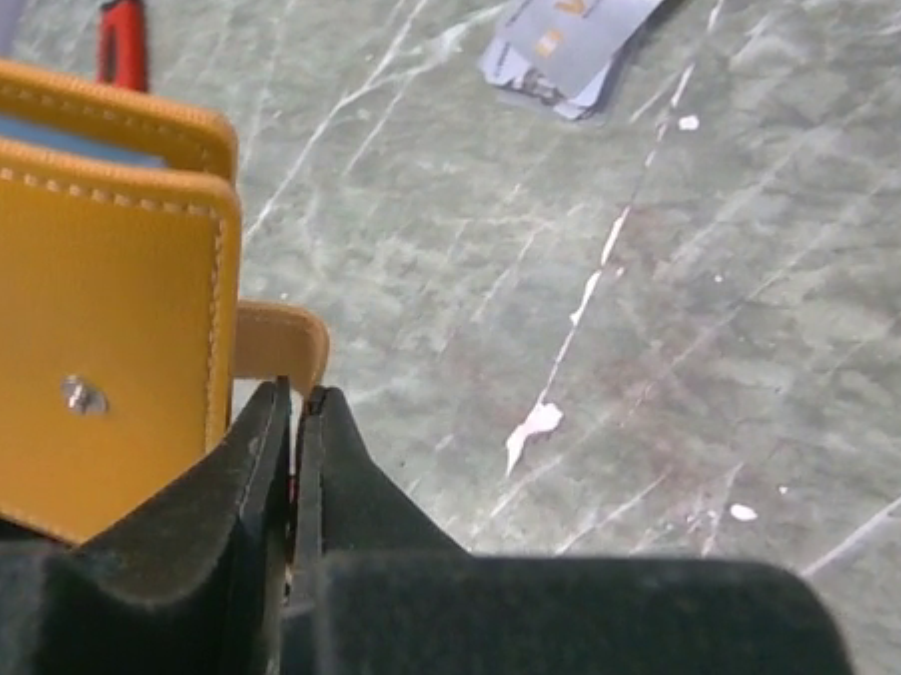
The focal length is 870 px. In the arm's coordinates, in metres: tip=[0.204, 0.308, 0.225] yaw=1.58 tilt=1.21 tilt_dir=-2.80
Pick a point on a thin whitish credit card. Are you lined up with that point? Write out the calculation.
Thin whitish credit card: pixel (582, 10)
Where the gripper would land if lowered vertically: (301, 400)
Gap right in the picture ≈ -0.032 m (measured in the arm's xy plane; from this camera angle, the point appears right of the landing spot)
Gap up in the picture ≈ 0.172 m
Picture right, in the arm's axes = (cos(yaw), sin(yaw)) = (cos(1.58), sin(1.58)) = (-0.009, 1.000)
Picture up, in the arm's axes = (-sin(yaw), cos(yaw)) = (-1.000, -0.009)
Move = gap right × picture right + gap up × picture up = -0.032 × (-0.009, 1.000) + 0.172 × (-1.000, -0.009) = (-0.172, -0.034) m
Target = tip + move = (0.204, 0.308) + (-0.172, -0.034) = (0.032, 0.274) m
Length of the move = √((-0.172)² + (-0.034)²) = 0.175 m
Lined up (within 0.02 m)? 0.175 ≥ 0.02, so no
